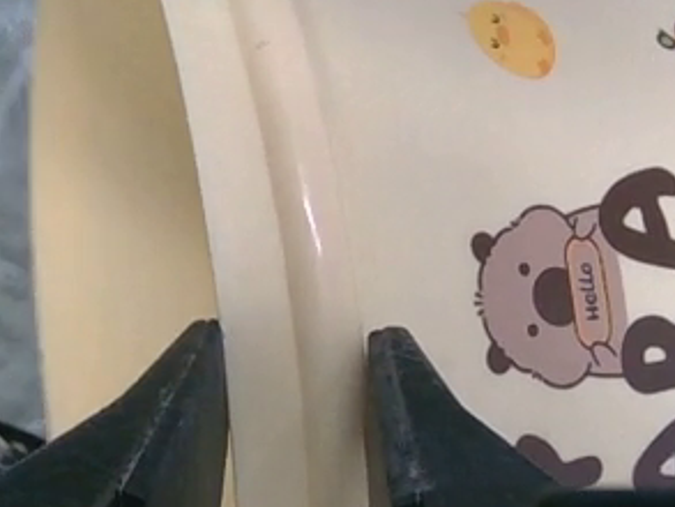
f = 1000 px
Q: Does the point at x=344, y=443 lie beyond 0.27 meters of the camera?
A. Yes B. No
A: B.
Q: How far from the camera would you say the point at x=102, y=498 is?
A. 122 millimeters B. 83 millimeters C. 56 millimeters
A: B.
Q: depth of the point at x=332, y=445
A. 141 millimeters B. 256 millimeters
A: A.
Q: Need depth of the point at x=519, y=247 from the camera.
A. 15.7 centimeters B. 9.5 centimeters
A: A.
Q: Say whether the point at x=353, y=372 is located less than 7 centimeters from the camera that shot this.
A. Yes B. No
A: B.
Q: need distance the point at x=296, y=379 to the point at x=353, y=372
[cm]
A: 0.8 centimeters.
